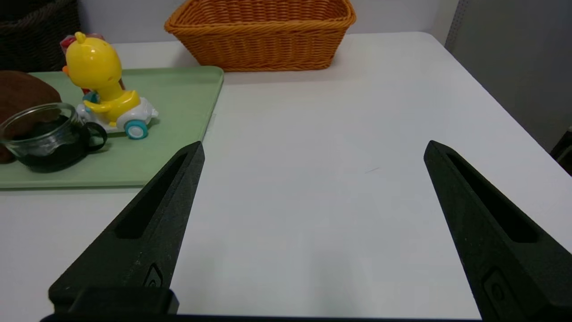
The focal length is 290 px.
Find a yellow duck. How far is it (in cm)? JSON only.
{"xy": [92, 69], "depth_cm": 30.6}
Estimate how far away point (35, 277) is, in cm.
23.9
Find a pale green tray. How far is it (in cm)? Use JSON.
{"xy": [181, 90], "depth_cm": 45.3}
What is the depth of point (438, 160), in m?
0.11
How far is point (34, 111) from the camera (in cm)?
33.8
